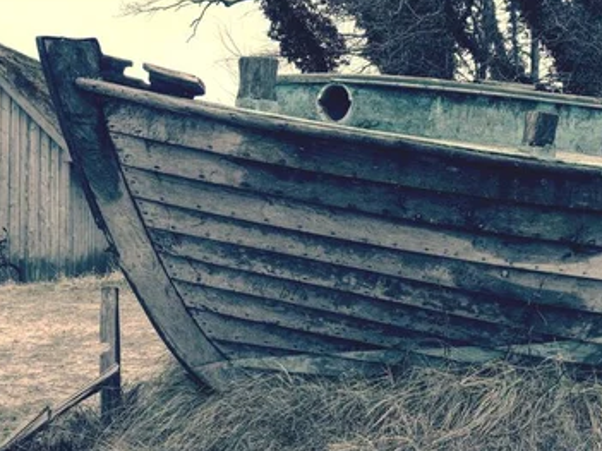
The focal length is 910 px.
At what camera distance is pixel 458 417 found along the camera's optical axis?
4.52 metres

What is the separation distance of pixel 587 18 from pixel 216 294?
43.4 feet

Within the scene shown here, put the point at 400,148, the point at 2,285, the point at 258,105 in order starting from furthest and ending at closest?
the point at 2,285, the point at 258,105, the point at 400,148

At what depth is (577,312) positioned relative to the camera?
4686mm

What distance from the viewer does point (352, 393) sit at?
464 cm

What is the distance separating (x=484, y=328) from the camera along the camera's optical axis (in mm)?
4703

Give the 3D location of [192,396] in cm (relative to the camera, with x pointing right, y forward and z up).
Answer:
(-62, 521, -99)

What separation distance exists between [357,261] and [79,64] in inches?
67.8

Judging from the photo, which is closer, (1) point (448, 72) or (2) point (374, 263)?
(2) point (374, 263)

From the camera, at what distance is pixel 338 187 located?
451 cm

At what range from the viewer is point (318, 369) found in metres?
4.89

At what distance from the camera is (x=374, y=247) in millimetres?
4566

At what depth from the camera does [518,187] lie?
444 centimetres

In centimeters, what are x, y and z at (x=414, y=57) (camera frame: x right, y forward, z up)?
(206, 1644, 305)

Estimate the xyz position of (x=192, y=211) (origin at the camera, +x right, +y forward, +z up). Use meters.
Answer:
(-0.56, 4.72, 0.07)

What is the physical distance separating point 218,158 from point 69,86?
84 centimetres

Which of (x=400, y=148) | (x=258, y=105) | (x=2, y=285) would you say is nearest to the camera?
(x=400, y=148)

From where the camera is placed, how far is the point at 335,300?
4699 mm

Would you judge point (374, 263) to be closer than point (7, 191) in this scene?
Yes

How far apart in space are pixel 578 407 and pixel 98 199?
274cm

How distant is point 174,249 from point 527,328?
1909 millimetres

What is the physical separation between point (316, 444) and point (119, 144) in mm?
1827
